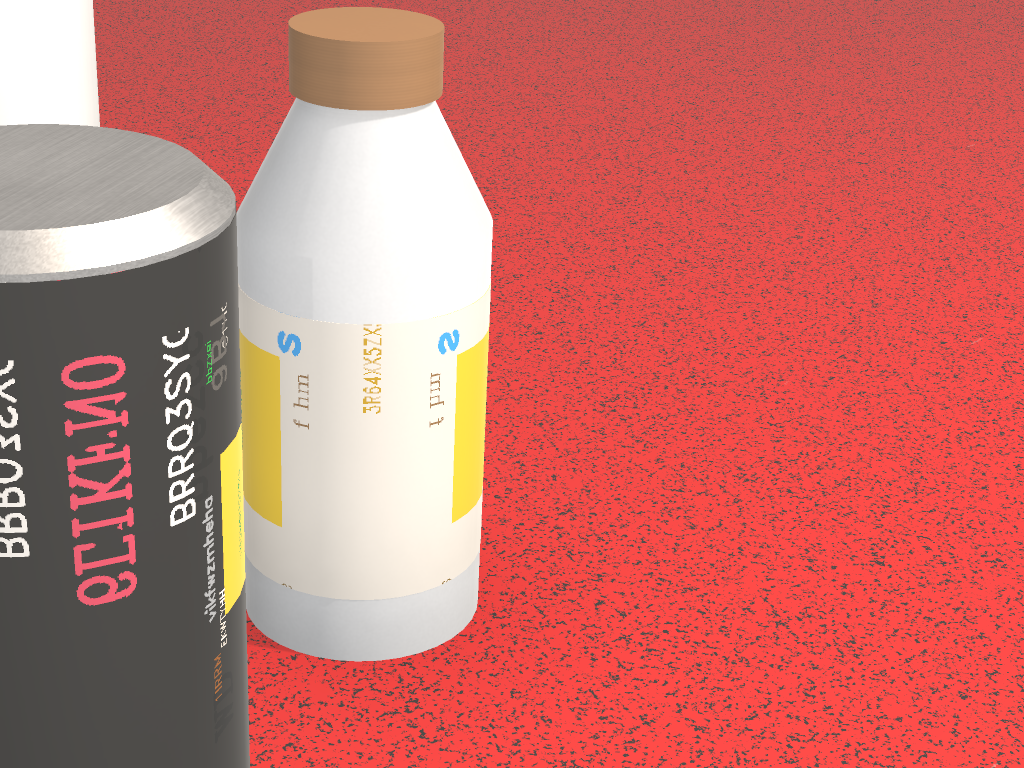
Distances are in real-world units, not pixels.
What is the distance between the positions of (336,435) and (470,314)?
36 millimetres

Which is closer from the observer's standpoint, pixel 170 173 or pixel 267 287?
pixel 170 173

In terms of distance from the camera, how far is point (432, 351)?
0.34 m

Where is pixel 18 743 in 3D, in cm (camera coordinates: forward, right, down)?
(22.7, -6.5, 4.7)

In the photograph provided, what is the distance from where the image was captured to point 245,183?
651mm

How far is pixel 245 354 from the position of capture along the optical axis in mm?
349

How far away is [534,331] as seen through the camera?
53.1 cm

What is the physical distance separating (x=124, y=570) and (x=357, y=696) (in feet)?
0.45

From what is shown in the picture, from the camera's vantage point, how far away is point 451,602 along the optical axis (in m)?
0.37

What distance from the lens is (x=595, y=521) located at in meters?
0.42

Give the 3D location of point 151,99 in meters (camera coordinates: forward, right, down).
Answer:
(0.752, -0.157, -0.124)

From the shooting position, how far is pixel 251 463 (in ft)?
1.17

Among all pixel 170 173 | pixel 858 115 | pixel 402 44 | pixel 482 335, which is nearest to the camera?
pixel 170 173

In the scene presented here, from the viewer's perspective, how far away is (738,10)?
38.27 inches

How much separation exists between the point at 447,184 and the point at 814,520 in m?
0.15

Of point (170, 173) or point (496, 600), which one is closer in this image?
point (170, 173)

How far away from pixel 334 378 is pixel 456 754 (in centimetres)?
7.7
